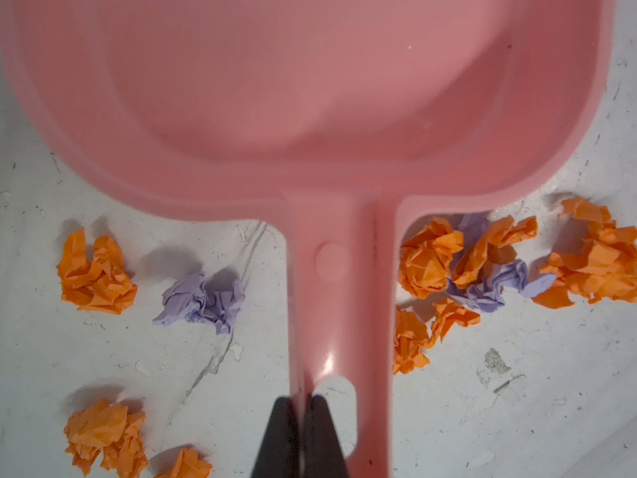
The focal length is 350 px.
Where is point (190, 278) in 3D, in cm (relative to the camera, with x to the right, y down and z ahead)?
(-6.0, 1.7, 16.4)

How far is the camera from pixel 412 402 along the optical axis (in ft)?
0.696

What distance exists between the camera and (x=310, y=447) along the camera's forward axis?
79mm

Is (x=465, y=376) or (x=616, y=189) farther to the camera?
(x=465, y=376)

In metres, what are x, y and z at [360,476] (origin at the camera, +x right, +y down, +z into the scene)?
(0.011, 0.058, 0.097)

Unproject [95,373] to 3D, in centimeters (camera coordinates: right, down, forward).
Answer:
(-12.8, 7.2, 20.2)

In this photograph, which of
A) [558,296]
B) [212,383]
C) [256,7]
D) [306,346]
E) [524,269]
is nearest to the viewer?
[306,346]

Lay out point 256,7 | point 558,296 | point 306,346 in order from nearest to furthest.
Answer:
1. point 306,346
2. point 256,7
3. point 558,296

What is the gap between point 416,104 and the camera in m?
0.117

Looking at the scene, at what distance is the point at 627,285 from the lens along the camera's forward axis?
0.166 m

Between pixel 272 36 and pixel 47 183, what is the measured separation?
125mm

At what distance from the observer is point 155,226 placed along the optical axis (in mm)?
166

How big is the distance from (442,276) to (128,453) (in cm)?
19.9

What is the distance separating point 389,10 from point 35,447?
0.302 m

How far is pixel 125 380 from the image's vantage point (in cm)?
20.4

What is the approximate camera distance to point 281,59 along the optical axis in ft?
0.368

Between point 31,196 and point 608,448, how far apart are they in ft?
1.129

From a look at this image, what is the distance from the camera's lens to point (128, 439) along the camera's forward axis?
0.207 m

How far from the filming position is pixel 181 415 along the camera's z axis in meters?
0.215

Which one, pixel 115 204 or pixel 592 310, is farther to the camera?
pixel 592 310

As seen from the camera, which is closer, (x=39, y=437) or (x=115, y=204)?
(x=115, y=204)

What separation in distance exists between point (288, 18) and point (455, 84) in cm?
5.8

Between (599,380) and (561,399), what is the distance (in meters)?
0.022
